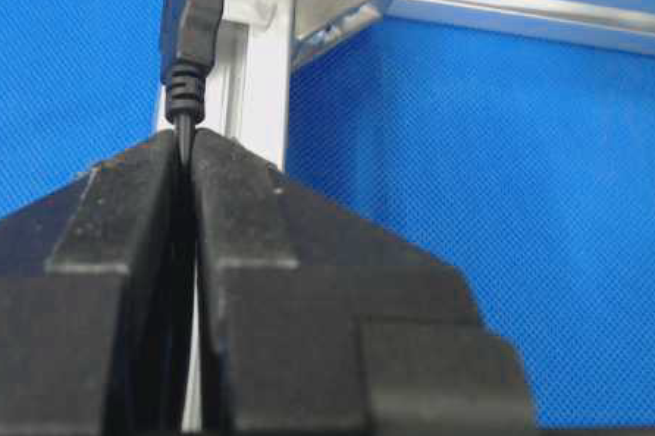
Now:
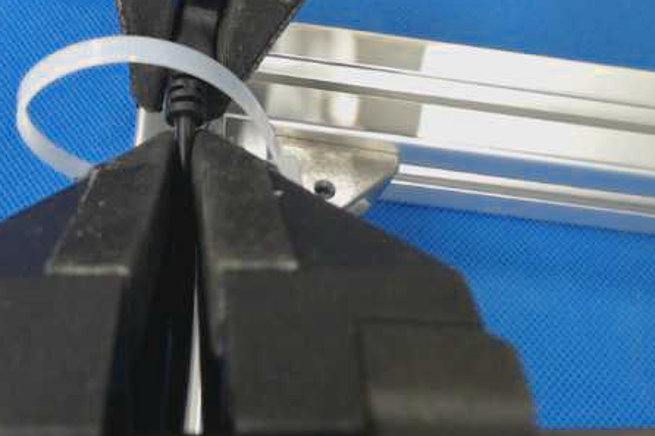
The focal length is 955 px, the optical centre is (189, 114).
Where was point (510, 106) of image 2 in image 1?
out of view
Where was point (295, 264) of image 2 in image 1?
on the gripper
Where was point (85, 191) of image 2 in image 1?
on the gripper
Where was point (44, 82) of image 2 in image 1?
out of view
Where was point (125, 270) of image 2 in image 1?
on the gripper
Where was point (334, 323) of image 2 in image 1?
on the gripper
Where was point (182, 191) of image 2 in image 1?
on the gripper
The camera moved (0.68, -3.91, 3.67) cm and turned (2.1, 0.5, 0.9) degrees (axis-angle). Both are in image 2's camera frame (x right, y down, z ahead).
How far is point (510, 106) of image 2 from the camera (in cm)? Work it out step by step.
Match in image 1: out of view, so can't triangulate
Depth by eye ≈ 21.4 cm
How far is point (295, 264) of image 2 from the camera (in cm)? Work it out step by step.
Match in image 1: it moves with the camera, so can't triangulate
Depth by eye ≈ 9.5 cm
